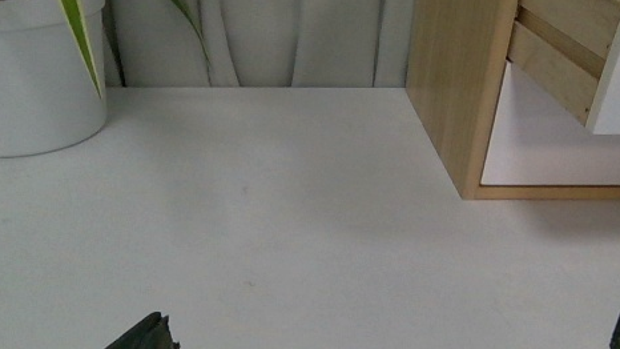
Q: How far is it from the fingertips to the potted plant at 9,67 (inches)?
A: ~17.4 in
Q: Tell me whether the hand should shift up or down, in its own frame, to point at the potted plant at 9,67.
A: down
